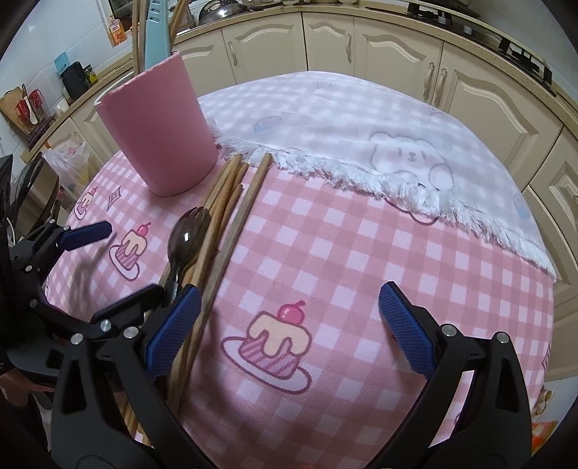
Of the spot at pixel (308, 318) and the spot at pixel (400, 229), the shallower in depth is the spot at pixel (308, 318).
Measured from the camera, the spot at pixel (143, 271) is 14.4 cm away.
The distance from the camera to the spot at pixel (423, 281) is 11.7 cm.
The distance between the lens and the spot at pixel (429, 388) is 4.0 cm.
Of the spot at pixel (208, 345) and the spot at pixel (327, 158), the lower depth value goes to the spot at pixel (208, 345).
Going straight from the spot at pixel (423, 281) to the spot at pixel (400, 229) covers 3.9 cm.
